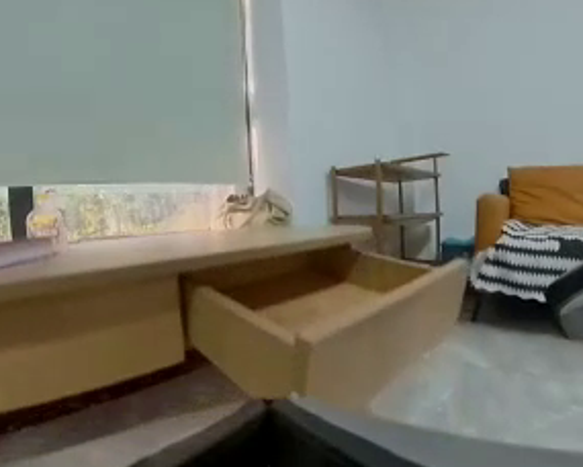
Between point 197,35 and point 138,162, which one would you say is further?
point 197,35

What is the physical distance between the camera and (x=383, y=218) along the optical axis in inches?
50.46

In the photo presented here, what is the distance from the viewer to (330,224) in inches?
57.86

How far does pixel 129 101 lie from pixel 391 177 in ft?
4.280

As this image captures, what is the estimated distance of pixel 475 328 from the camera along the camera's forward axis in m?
1.171

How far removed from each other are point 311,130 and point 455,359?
108.0 cm

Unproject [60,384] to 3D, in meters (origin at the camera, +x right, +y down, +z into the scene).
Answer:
(-0.233, 0.152, 0.243)

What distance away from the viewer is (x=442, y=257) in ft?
5.539

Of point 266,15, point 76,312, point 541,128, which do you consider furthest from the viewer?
point 541,128

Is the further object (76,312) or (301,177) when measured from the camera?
(301,177)

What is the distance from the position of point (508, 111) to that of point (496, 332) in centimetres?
128.0

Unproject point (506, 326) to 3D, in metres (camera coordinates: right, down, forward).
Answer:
(0.921, 0.384, 1.155)

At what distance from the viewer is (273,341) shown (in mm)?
262

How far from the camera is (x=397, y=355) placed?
35.2 centimetres

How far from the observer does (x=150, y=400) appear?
28.63 inches

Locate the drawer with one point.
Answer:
(330, 324)

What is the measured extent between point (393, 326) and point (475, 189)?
1762 millimetres

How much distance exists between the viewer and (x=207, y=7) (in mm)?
1168
